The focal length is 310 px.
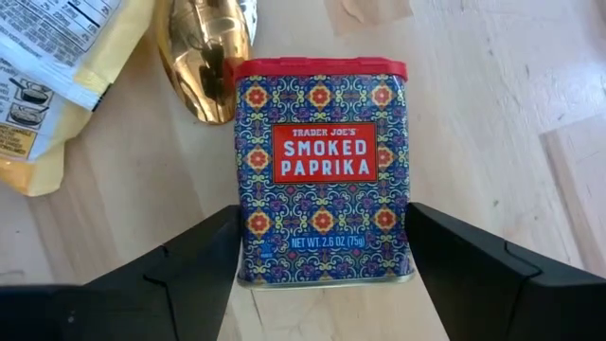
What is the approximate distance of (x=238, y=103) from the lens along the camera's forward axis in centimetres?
9.9

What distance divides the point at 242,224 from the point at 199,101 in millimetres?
67

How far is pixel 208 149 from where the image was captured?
14.2 cm

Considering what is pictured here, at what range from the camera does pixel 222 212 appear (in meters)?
0.098

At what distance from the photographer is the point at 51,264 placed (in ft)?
0.449

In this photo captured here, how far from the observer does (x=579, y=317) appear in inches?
2.03

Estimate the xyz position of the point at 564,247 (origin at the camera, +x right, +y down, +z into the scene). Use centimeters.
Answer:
(13.0, 3.9, 15.1)

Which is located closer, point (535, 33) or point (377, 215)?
point (377, 215)

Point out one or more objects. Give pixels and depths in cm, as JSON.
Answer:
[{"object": "yellow packet", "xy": [38, 85], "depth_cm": 11.1}, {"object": "smoked paprika tin", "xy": [322, 180], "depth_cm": 9.9}]

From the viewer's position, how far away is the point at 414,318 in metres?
0.146

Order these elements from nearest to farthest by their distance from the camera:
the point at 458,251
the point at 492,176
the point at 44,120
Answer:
1. the point at 458,251
2. the point at 44,120
3. the point at 492,176

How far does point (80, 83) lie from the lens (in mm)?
119

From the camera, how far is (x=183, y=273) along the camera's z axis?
0.211 feet

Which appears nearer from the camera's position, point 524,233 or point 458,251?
point 458,251

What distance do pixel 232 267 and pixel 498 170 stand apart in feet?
0.435

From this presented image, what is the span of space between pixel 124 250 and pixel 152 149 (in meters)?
0.048

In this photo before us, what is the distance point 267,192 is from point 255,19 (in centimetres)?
8.9

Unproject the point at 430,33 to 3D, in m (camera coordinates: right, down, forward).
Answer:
(0.062, -0.065, 0.148)
